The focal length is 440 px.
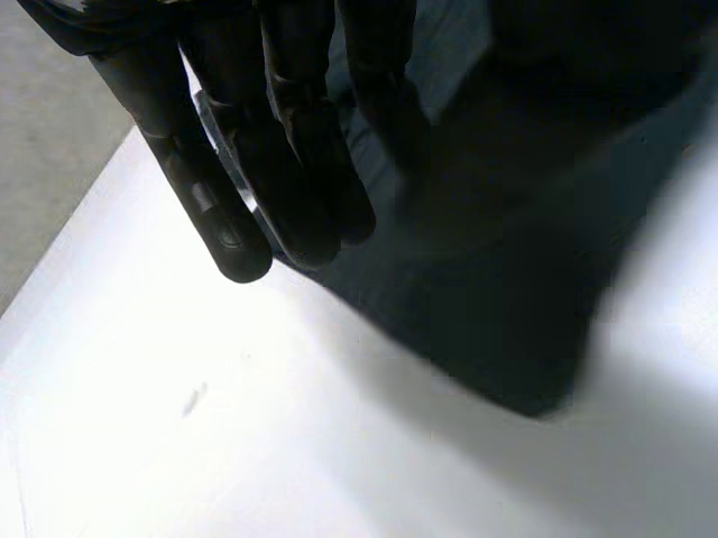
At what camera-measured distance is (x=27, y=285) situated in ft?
2.289

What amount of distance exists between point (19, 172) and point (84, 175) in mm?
85

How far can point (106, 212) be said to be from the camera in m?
0.622

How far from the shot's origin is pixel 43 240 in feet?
2.314

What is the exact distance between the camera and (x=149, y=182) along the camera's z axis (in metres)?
0.582

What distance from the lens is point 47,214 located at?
69.8cm

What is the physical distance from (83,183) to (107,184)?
0.076 metres

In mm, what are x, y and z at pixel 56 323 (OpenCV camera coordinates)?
(-404, 68, 582)

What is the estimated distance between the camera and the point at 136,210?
56.9 cm

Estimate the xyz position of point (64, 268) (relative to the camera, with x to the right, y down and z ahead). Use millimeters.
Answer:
(-426, -6, 630)

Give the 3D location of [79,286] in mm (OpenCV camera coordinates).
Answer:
(-371, 18, 577)

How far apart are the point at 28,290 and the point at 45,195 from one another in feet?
0.499

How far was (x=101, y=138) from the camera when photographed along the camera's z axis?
2.337 ft

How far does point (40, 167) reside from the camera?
2.209 feet

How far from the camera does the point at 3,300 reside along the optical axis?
69.8cm

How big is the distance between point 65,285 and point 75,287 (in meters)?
0.037
